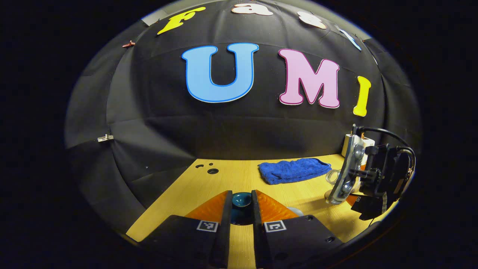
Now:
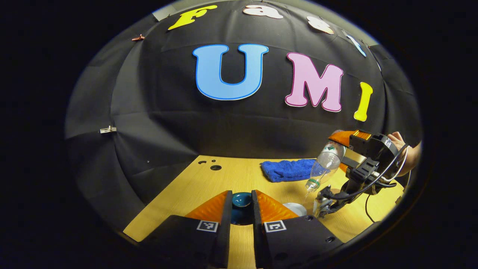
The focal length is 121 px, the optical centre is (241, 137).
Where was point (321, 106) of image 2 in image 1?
[318, 103]
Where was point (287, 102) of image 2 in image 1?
[282, 101]
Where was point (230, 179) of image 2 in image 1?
[227, 182]
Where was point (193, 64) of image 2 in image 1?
[183, 67]
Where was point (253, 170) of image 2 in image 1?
[251, 173]
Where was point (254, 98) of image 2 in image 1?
[247, 98]
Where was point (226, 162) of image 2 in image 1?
[223, 165]
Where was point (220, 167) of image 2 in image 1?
[217, 170]
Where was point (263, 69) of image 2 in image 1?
[255, 68]
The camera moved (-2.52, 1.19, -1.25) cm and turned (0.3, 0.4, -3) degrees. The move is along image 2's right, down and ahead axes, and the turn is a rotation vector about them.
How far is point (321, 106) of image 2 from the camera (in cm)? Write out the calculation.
Match in image 1: (318, 103)
Lens distortion: too large to triangulate
Depth ~ 47.6 cm
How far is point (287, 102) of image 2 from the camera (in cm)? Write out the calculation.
Match in image 1: (282, 101)
Lens distortion: too large to triangulate
Depth ~ 47.9 cm
